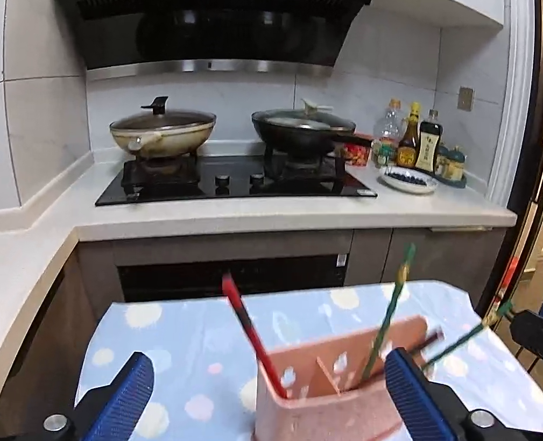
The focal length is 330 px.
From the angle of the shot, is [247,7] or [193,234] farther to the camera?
[247,7]

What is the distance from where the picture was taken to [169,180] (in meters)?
0.915

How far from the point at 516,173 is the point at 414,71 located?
63.4cm

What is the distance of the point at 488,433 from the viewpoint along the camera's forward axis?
0.193ft

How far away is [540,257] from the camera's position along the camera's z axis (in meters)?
2.214

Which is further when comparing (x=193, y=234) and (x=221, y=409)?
(x=193, y=234)

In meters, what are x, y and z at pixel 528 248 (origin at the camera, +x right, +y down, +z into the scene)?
(0.900, 0.065, 0.902)

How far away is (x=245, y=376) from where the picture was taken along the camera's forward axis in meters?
0.402

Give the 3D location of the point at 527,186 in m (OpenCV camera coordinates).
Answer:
(0.909, -0.152, 0.920)

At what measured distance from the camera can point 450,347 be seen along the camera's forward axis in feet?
0.962

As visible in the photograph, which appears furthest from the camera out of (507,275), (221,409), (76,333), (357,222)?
(507,275)

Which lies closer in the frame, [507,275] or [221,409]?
[221,409]

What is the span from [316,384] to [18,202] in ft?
2.471

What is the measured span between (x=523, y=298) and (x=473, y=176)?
127.0 centimetres

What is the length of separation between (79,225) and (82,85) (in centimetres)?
66.8

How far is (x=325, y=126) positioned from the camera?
2.988 ft

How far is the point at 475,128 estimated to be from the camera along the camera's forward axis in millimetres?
1095

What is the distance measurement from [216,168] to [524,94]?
3.592 ft

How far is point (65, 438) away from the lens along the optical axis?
0.059 m

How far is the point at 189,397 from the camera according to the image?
0.363 m

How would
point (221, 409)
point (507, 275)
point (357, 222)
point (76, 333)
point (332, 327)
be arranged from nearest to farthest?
point (221, 409) < point (332, 327) < point (76, 333) < point (357, 222) < point (507, 275)

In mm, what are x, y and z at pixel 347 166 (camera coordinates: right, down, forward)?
(286, -207, 1217)

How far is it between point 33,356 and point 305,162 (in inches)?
35.31
